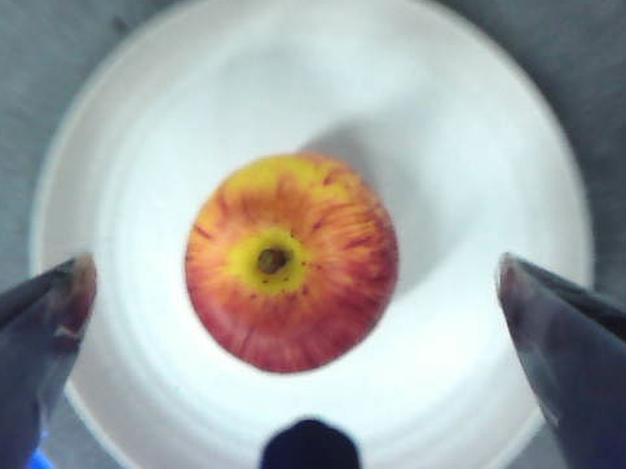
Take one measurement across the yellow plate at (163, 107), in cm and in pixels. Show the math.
True size ≈ 20.9 cm
Edge pixels: (34, 220), (590, 220)
Size in pixels = 590 - 34 = 556 px
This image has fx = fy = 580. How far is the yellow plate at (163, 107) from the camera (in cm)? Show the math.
Depth = focal length · true size / size in pixels = 580 · 20.9 / 556 = 21.8 cm
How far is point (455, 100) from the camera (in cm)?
21.9
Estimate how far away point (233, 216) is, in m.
0.174
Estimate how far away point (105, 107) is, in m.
0.239
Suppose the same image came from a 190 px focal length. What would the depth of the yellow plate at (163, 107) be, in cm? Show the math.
Depth = focal length · true size / size in pixels = 190 · 20.9 / 556 = 7.1 cm
